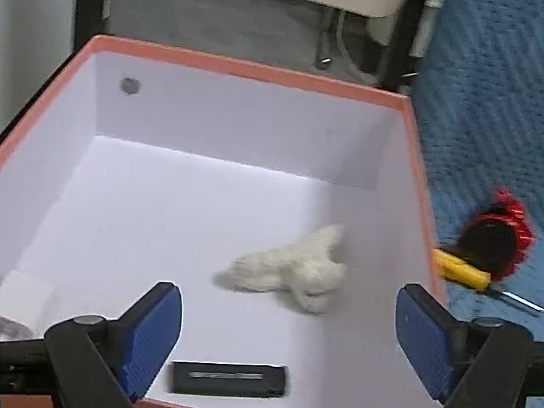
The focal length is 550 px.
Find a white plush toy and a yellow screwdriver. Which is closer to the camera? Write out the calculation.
White plush toy: at (292, 268), depth ~ 43.0 cm
Yellow screwdriver: at (468, 268), depth ~ 48.8 cm
Depths: 43.0 < 48.8
Answer: white plush toy
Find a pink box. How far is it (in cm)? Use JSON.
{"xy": [17, 164], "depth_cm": 37.1}
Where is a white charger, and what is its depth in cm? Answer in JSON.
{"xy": [21, 297], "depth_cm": 35.6}
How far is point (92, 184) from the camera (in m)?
0.494
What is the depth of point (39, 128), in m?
0.400
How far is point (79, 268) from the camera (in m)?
0.421
